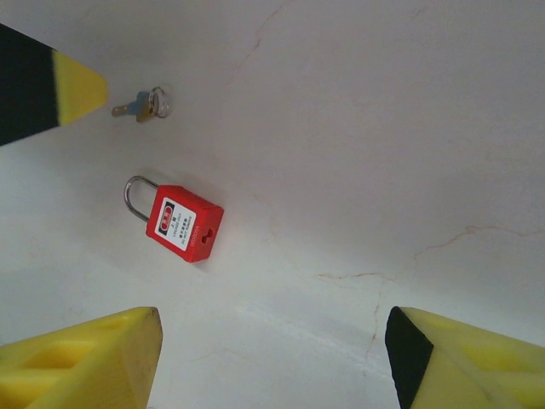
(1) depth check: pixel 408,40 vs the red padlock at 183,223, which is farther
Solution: the red padlock at 183,223
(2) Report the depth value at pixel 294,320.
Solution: ~21 centimeters
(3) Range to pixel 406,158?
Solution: ~17 centimeters
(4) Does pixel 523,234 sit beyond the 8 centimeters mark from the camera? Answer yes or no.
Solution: yes
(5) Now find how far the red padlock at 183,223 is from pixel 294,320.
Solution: ~9 centimeters
